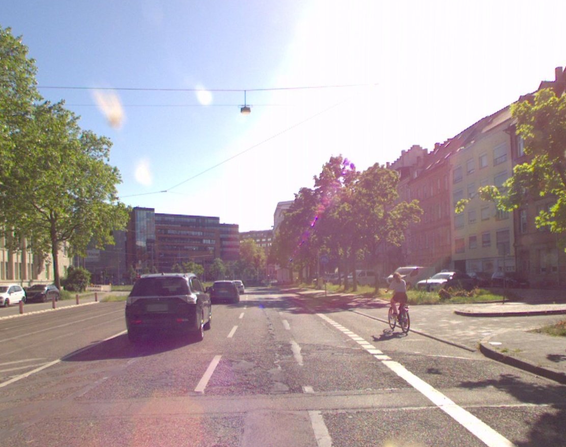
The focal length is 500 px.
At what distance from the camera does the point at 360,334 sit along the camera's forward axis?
42.1ft

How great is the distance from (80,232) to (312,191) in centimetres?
2775

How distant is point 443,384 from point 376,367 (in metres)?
1.49

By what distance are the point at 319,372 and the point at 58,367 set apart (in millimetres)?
4780

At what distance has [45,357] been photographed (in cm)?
1011

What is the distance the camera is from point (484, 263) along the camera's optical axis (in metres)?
53.0

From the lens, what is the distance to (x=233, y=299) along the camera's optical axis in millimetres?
29175

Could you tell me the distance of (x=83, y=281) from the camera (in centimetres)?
6407

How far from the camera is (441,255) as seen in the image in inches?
2508

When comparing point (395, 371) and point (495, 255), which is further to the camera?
point (495, 255)

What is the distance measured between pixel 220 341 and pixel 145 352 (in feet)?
7.08

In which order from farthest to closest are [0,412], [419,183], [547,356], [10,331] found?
[419,183]
[10,331]
[547,356]
[0,412]

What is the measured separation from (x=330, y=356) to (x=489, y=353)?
313 cm

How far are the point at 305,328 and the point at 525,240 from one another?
37270mm

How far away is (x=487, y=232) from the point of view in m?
52.3

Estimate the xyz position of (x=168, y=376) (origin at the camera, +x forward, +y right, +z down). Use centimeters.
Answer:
(782, -186, 245)

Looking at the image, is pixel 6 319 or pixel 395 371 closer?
pixel 395 371

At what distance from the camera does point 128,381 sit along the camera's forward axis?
7450 mm

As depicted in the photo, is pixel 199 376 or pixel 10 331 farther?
pixel 10 331

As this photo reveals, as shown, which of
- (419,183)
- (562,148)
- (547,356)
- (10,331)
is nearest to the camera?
(547,356)

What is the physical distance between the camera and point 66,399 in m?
6.43

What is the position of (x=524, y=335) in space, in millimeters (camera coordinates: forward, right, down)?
(11222, 5551, 2555)

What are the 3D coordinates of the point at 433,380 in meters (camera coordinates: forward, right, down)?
(7.20, 2.25, 2.31)
